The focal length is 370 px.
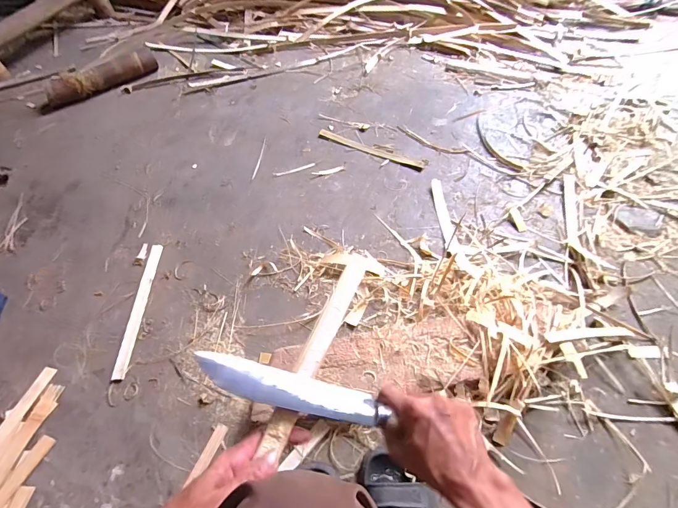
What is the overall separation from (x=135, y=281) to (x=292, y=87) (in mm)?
757

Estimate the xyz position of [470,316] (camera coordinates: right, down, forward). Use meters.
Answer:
(0.245, 0.117, 0.693)

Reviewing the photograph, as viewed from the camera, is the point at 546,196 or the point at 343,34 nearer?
the point at 546,196

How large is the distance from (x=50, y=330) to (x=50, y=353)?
0.054 metres

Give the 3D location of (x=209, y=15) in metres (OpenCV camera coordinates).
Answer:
(-0.477, -0.880, 1.374)

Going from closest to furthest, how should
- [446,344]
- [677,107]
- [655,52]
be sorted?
[446,344], [677,107], [655,52]

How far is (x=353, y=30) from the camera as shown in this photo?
4.315 ft

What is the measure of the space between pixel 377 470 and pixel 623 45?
148.9 centimetres

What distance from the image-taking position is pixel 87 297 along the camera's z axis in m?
0.801

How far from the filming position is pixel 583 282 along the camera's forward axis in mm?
762

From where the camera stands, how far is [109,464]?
62.1 centimetres

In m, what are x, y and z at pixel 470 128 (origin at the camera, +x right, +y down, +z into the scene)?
(0.368, -0.350, 1.039)

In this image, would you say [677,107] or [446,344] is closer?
[446,344]

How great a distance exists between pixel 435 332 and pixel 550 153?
0.630 meters

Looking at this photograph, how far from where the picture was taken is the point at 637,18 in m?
1.310

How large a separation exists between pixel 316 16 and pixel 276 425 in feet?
4.612

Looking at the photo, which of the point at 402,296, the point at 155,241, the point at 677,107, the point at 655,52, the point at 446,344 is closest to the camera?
the point at 446,344

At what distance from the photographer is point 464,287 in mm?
736

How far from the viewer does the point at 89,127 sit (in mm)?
1119

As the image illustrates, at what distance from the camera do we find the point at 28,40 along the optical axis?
136.2 cm

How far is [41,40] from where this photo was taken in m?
1.393

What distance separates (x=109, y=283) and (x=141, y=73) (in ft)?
2.589

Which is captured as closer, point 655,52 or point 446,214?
point 446,214
